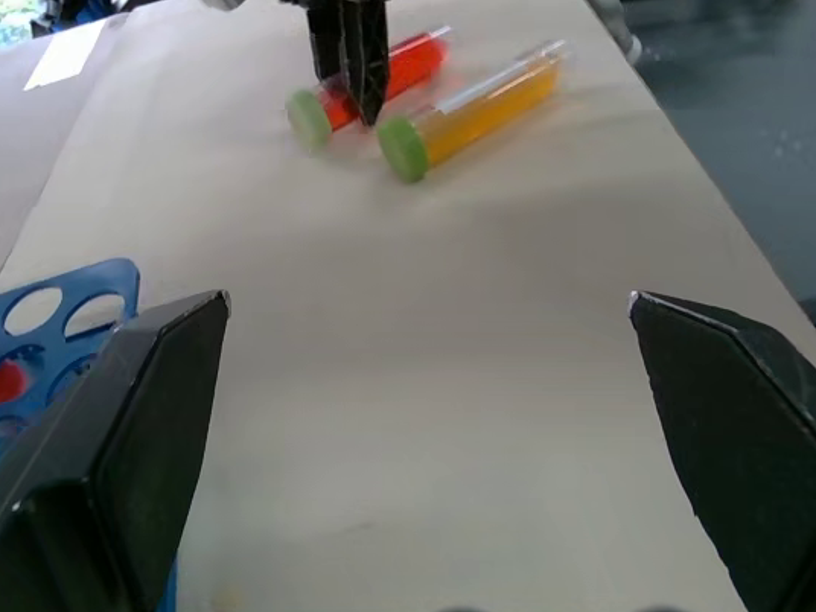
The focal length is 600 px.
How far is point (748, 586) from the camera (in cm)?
7.2
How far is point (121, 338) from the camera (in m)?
0.075
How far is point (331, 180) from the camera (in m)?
0.348
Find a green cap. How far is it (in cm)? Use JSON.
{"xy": [404, 149], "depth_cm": 31.8}
